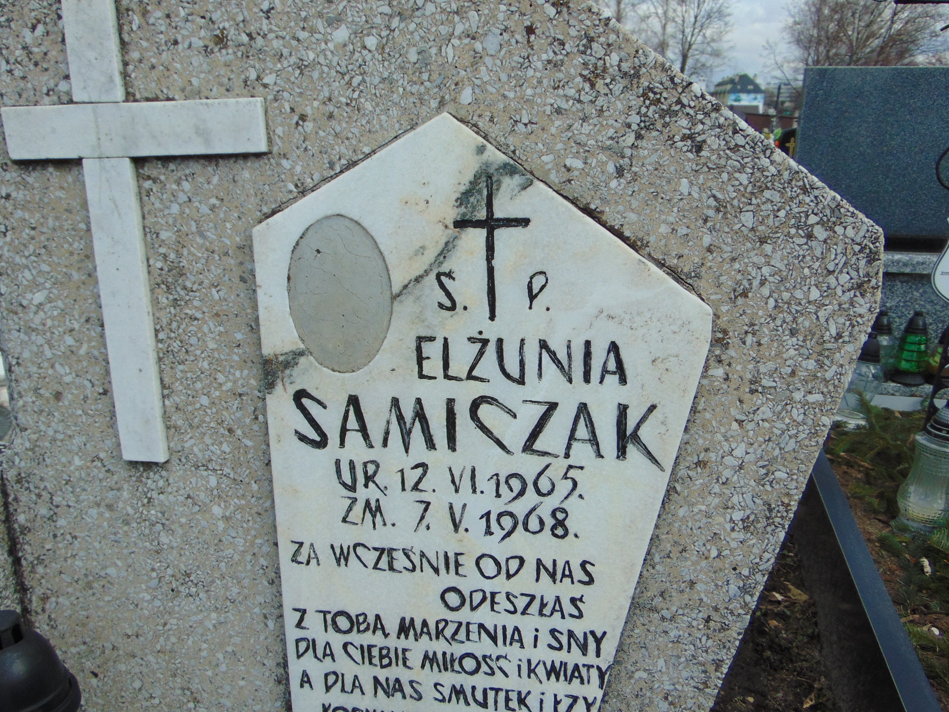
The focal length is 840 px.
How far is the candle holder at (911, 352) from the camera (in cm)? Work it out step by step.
Edges: (916, 311), (907, 385)
True size: about 23.5 cm
Size in pixels = sqrt((916 - 907)^2 + (385 - 311)^2) = 75 px
Depth = focal length * true size / size in pixels = 840 * 23.5 / 75 = 263.2 cm
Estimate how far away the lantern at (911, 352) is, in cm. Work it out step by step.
Edges: (924, 313), (905, 385)
True size: about 23.4 cm
Size in pixels = sqrt((924 - 905)^2 + (385 - 313)^2) = 74 px
Depth = focal length * true size / size in pixels = 840 * 23.4 / 74 = 265.6 cm
